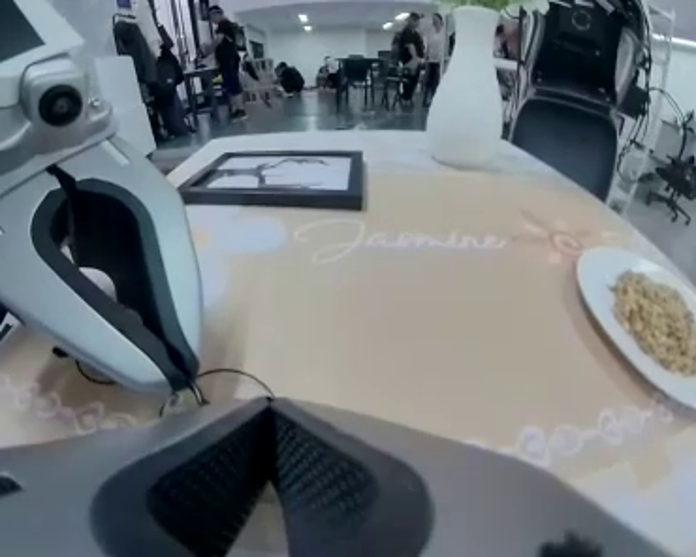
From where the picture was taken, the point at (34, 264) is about 2.3 in away.
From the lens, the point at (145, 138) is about 79.6 in away.
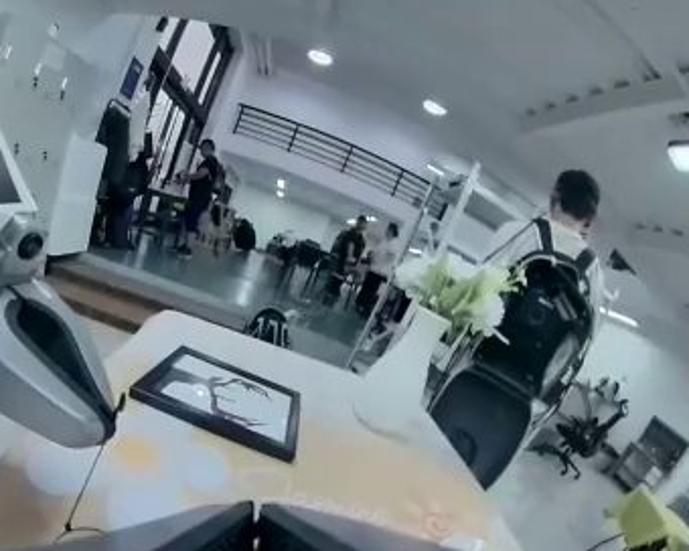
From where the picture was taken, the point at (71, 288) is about 70.8 in away.
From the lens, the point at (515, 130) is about 138.7 in away.
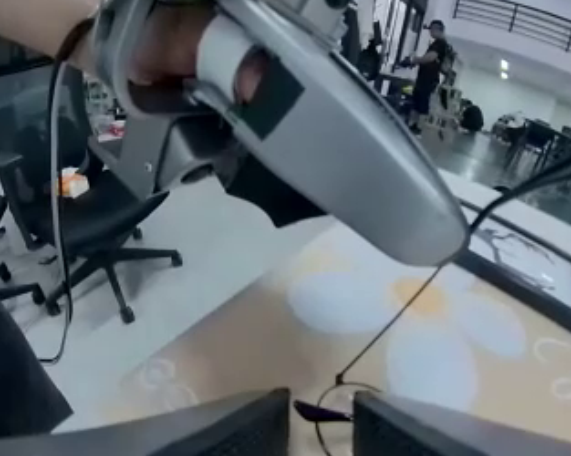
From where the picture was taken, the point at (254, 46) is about 3.7 in away.
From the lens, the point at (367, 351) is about 5.7 in away.
